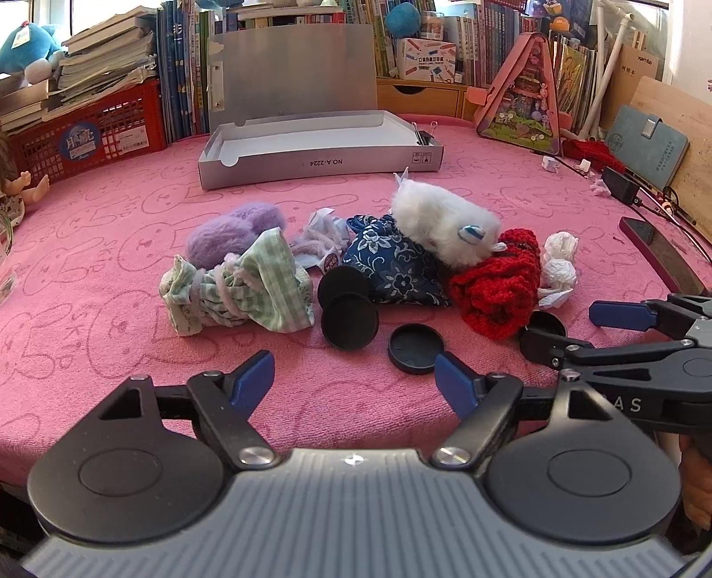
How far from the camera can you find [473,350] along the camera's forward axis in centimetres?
19.1

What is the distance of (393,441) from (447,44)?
28.81 inches

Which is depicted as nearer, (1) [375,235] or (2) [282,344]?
(2) [282,344]

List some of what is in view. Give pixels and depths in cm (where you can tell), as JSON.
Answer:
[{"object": "red crate", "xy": [89, 134], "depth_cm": 44.0}, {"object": "open grey box", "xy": [320, 146]}, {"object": "purple fuzzy ball", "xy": [232, 230], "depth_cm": 19.3}, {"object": "blue floral pouch", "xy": [391, 262], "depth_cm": 20.9}, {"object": "white fluffy toy", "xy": [443, 219], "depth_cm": 19.2}, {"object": "pink cloth", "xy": [111, 267], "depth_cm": 23.9}]

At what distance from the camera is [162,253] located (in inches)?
10.10

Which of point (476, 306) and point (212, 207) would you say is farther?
point (212, 207)

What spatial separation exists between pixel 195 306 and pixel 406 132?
43.7 centimetres

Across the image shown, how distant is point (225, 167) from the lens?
337 millimetres

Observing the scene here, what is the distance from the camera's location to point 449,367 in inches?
4.81

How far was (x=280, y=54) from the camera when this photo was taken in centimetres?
50.0

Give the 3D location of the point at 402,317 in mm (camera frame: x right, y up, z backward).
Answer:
(30, -24, -211)

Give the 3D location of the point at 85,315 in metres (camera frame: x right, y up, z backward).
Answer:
(-0.210, -0.027, -0.194)

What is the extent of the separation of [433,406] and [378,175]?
29.2 centimetres

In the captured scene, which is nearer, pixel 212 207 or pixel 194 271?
pixel 194 271

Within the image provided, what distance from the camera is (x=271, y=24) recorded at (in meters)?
0.48

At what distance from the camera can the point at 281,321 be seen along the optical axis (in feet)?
0.58

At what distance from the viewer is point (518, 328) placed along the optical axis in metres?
0.18

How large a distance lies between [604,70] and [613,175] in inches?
18.46
